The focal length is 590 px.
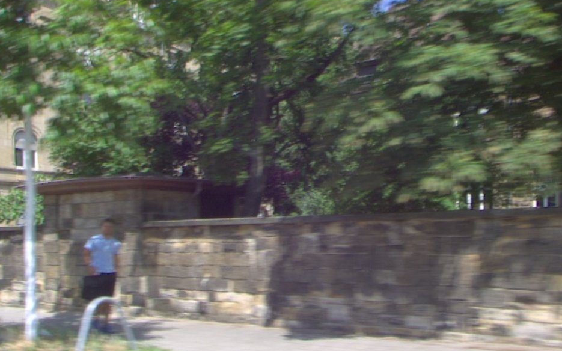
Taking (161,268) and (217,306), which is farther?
(161,268)

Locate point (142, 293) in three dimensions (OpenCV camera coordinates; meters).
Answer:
(-2.63, 2.16, 11.12)

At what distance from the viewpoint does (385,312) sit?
8401 mm

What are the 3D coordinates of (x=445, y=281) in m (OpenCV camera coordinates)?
(2.26, 1.40, 7.91)

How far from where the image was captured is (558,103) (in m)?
7.96

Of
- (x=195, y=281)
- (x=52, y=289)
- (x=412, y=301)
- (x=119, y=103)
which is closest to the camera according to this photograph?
(x=119, y=103)

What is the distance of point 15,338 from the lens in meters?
8.30

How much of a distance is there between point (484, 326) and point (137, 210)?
6667 mm

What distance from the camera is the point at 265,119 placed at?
502 inches

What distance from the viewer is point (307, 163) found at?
26.0 m

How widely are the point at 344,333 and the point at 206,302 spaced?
2.77m

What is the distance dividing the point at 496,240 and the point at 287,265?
10.9 ft

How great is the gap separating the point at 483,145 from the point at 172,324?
19.2 ft

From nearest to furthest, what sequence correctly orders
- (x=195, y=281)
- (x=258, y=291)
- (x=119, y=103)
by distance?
(x=119, y=103), (x=258, y=291), (x=195, y=281)

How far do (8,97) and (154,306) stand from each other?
215 inches

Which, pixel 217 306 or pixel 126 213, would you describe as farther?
pixel 126 213

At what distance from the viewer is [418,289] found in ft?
26.7

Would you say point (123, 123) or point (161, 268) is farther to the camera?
point (161, 268)

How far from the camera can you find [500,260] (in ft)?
24.8

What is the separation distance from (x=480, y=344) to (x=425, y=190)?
220 cm

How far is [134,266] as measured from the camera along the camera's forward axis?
37.0 ft

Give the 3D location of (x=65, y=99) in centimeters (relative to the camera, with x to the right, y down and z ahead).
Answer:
(-248, -82, 705)

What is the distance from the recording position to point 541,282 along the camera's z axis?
7.29 m
